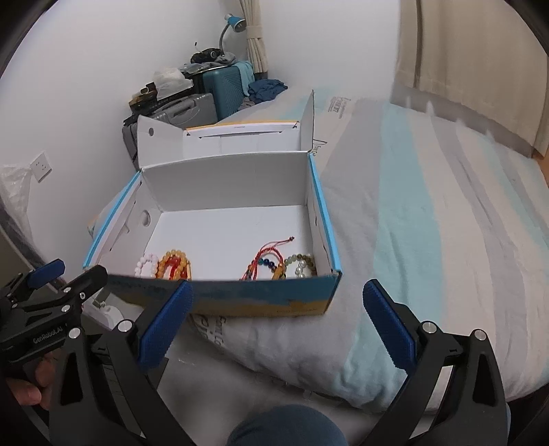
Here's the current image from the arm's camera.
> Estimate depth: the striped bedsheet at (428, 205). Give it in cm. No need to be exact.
41 cm.
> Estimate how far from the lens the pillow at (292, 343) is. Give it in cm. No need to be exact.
25 cm.
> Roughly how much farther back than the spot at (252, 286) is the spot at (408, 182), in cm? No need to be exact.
29 cm.
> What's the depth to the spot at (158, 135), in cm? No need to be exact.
41 cm.
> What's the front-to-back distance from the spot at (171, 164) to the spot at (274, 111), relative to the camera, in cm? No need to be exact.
59 cm.
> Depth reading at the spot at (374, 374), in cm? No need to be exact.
21 cm.
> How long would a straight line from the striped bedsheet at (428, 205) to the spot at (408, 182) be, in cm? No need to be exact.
10 cm.
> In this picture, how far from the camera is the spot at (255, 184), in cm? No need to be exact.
39 cm.
